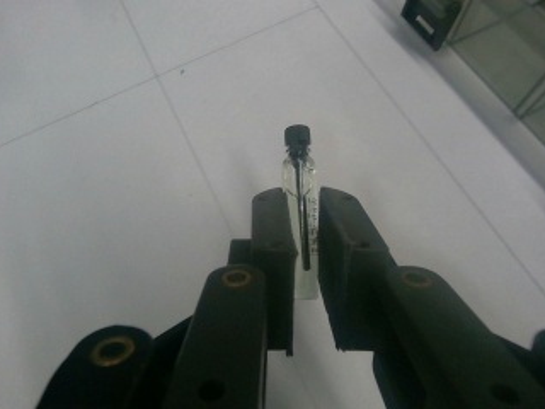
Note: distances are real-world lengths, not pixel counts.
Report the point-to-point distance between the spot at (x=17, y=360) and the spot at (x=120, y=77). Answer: Going straight from the spot at (x=17, y=360) to the spot at (x=120, y=77) covers 13.5 centimeters.
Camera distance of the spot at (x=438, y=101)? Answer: Looking through the camera, the spot at (x=438, y=101) is about 16.9 centimeters away.
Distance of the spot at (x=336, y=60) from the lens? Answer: From the lens, the spot at (x=336, y=60) is about 18.1 centimeters away.
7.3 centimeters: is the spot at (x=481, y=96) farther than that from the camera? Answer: yes
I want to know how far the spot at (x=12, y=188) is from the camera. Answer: The spot at (x=12, y=188) appears at a camera distance of 16.7 centimeters.
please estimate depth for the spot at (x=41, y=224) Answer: In this image, the depth of the spot at (x=41, y=224) is roughly 16.0 centimeters.
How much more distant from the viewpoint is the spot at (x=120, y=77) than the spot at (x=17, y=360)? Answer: The depth offset of the spot at (x=120, y=77) relative to the spot at (x=17, y=360) is 4.7 centimeters.
